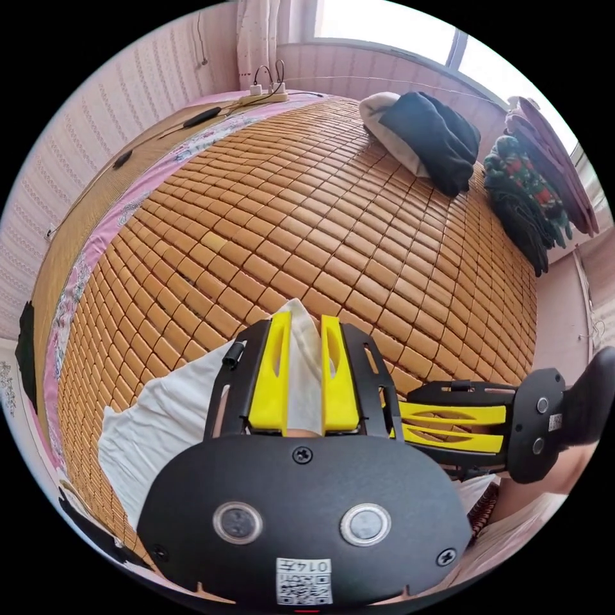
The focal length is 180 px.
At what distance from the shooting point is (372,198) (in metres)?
0.243

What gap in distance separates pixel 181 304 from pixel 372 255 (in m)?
0.249

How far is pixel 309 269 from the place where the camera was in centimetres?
20.7

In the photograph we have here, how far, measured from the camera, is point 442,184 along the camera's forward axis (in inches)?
10.04

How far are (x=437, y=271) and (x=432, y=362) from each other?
5.00 inches

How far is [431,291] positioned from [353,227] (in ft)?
0.446

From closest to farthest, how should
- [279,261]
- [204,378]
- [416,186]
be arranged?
[204,378], [279,261], [416,186]

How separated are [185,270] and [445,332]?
0.348 meters

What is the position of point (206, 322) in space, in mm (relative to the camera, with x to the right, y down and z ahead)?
(-117, 9, 187)

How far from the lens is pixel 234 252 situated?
209 mm

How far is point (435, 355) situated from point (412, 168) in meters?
0.368

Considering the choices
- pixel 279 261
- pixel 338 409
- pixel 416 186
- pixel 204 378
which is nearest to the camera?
pixel 338 409

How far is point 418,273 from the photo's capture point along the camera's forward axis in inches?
8.32

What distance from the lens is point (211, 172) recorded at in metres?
0.254

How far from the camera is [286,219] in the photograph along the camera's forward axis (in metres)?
0.224

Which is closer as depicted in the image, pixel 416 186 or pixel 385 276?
pixel 385 276

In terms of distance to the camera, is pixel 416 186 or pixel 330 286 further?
pixel 416 186

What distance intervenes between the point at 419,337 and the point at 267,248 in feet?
0.706

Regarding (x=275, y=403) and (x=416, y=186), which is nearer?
(x=275, y=403)

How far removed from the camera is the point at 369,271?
8.23 inches

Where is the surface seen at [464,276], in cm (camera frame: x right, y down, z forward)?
(24.1, -5.9, 21.4)

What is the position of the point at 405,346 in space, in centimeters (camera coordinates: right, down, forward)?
(11.0, 3.7, 18.7)

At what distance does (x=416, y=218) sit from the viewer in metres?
0.237
